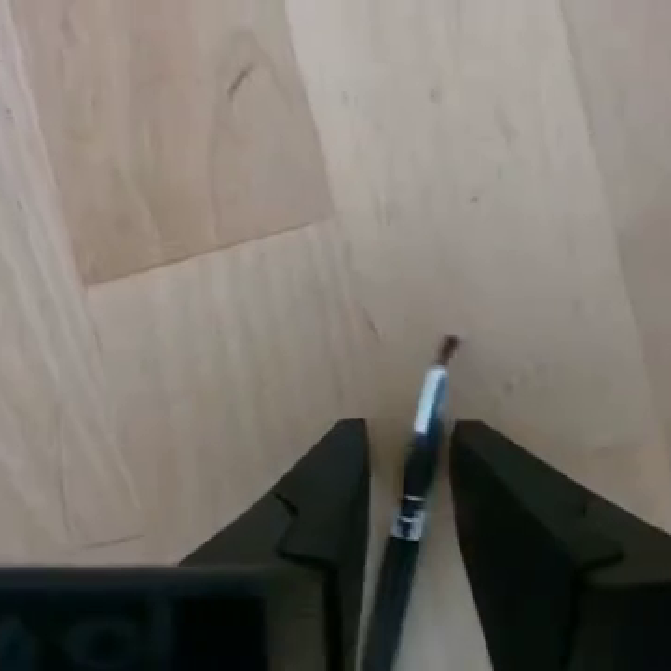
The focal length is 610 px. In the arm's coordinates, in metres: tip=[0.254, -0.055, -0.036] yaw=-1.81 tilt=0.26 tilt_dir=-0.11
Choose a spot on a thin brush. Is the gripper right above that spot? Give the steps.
Thin brush: at (412, 474)
Where the gripper would land: (406, 444)
Gap right in the picture ≈ 0.000 m
Gap up in the picture ≈ 0.002 m
Picture right, in the arm's axes = (cos(yaw), sin(yaw)) = (cos(-1.81), sin(-1.81)) = (-0.237, -0.972)
Picture up, in the arm's axes = (-sin(yaw), cos(yaw)) = (0.972, -0.237)
Move = gap right * picture right + gap up * picture up = 0.000 * (-0.237, -0.972) + 0.002 * (0.972, -0.237) = (0.002, 0.000) m
Target = tip + move = (0.254, -0.055) + (0.002, 0.000) = (0.256, -0.055) m
Length of the move = sqrt(0.002^2 + 0.000^2) = 0.002 m
Lined up (within 0.02 m)? 0.002 < 0.02, so yes
